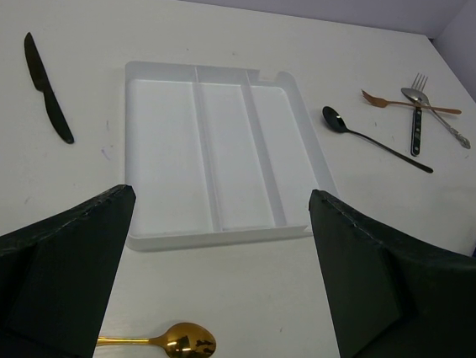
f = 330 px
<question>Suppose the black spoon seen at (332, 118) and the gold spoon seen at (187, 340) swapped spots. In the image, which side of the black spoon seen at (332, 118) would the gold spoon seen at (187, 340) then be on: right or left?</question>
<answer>right</answer>
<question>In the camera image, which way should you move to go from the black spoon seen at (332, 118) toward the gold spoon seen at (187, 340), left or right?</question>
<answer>left</answer>
